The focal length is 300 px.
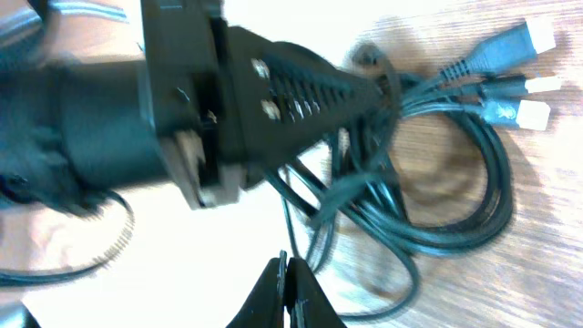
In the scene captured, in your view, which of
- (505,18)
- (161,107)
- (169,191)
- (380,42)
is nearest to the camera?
(161,107)

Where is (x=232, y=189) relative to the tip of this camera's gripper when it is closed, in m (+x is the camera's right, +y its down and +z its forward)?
(-0.025, -0.023, 0.037)

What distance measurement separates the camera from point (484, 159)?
169 mm

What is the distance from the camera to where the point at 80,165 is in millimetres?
104

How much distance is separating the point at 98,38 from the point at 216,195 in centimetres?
46.3

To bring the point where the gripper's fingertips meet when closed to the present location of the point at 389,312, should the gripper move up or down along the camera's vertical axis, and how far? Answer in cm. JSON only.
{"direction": "down", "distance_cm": 6.6}

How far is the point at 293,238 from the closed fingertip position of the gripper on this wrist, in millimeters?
151

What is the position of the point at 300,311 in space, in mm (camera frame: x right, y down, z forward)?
(2, 31, 62)

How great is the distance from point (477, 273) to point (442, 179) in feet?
0.193

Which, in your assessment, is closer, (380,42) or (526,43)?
(526,43)

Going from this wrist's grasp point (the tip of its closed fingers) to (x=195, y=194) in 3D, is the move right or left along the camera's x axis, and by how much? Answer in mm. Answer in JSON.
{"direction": "left", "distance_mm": 41}

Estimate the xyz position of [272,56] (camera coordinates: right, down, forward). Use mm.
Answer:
(-7, -46, 127)

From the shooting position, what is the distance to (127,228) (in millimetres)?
393

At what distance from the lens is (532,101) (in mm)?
159

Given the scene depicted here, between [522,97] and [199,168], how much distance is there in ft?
0.574

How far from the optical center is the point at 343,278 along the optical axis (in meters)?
0.220

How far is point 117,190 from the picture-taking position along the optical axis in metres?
0.117

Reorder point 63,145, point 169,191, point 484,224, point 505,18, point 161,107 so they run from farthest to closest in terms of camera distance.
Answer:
point 169,191 > point 505,18 > point 484,224 > point 63,145 > point 161,107

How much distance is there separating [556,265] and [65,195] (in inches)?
9.12

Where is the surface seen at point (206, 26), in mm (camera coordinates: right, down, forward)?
(-28, -47, 100)

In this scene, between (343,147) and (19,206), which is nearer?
(19,206)

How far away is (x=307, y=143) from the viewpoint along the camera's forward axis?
0.414ft

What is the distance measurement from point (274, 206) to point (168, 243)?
0.532 feet

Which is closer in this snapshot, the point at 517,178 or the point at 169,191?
the point at 517,178

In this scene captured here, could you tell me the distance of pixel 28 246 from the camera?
61.2cm

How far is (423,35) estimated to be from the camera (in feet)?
0.632

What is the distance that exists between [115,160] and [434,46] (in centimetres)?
19.2
